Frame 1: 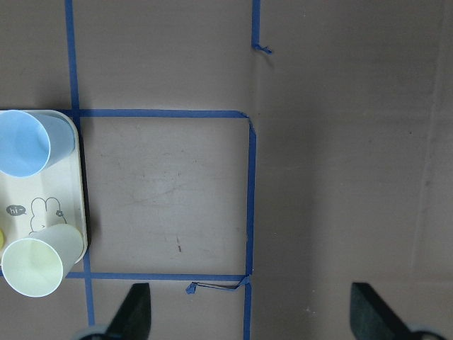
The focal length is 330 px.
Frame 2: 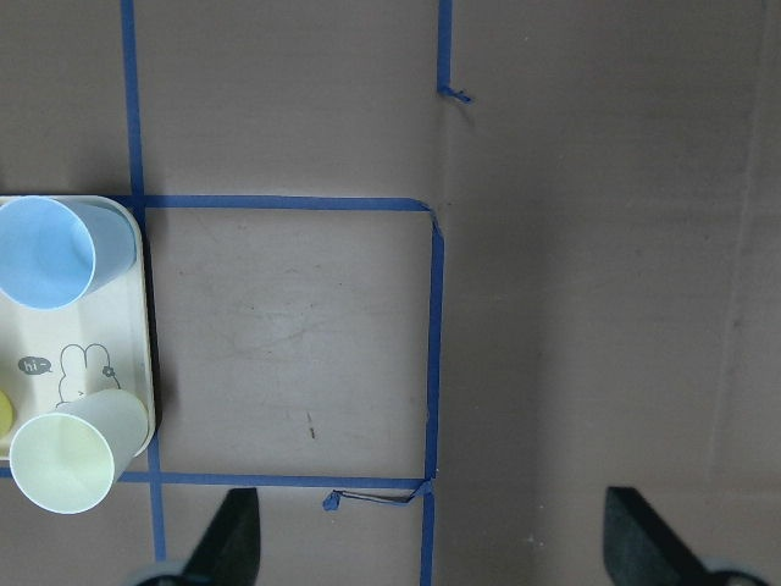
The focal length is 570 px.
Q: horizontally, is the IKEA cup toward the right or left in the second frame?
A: left
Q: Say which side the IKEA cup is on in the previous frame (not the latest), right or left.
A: left
